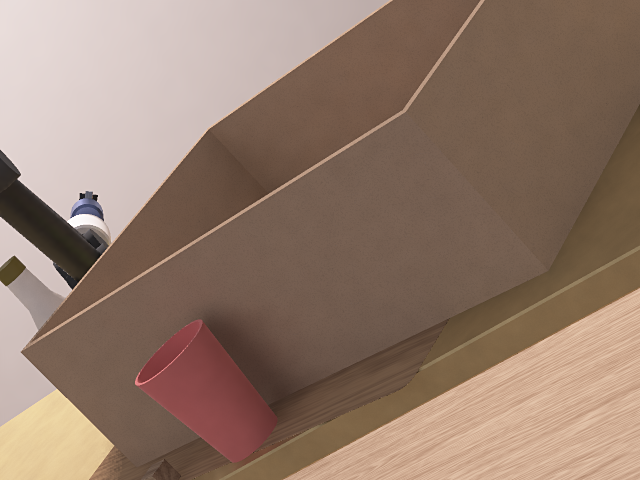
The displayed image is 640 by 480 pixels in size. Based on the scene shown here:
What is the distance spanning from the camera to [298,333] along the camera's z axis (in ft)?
4.97

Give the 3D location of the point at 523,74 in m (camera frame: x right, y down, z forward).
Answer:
(0.167, -0.136, 1.406)

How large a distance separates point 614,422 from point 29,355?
171.1 centimetres

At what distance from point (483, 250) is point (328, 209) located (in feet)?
0.44

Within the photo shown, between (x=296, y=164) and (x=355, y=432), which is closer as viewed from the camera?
(x=355, y=432)

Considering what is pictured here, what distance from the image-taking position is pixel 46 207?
1.97 meters

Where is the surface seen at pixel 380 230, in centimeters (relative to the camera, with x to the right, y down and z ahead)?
(4.9, -0.8, 139.0)

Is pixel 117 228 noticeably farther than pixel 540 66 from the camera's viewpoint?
Yes

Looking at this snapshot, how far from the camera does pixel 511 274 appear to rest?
1.36 m

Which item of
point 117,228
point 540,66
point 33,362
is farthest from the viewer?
point 117,228

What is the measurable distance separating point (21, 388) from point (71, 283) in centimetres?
296.4

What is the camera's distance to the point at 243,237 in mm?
1469

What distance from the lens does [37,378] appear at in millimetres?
4952

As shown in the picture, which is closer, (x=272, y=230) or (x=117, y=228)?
(x=272, y=230)

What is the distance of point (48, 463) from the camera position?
206.8cm

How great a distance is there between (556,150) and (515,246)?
0.11 m

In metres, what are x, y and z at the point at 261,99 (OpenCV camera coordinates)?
(-0.065, -0.157, 1.912)

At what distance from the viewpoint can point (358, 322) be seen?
1472 millimetres

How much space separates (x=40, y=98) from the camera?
16.639 ft

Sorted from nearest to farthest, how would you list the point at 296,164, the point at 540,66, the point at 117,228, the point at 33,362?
the point at 540,66 < the point at 33,362 < the point at 296,164 < the point at 117,228

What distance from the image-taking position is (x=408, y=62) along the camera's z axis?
1.79 metres

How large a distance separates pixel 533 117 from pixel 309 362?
1.023ft

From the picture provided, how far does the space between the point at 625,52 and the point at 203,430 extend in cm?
50.0
